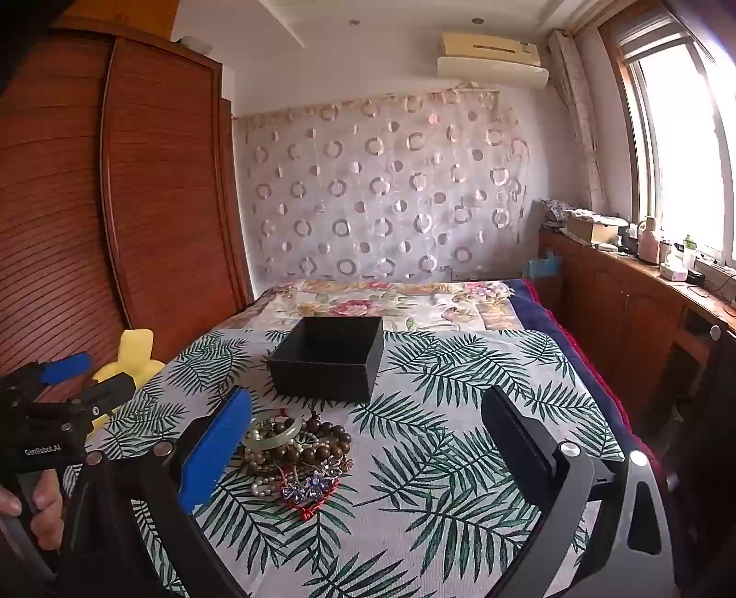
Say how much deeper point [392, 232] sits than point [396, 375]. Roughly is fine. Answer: 1.8 metres.
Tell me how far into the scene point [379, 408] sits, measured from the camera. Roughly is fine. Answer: 0.3 metres.
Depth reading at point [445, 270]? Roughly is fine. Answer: 2.2 metres.
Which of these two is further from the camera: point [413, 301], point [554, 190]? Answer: Point [554, 190].
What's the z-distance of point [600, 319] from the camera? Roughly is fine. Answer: 1.2 metres.
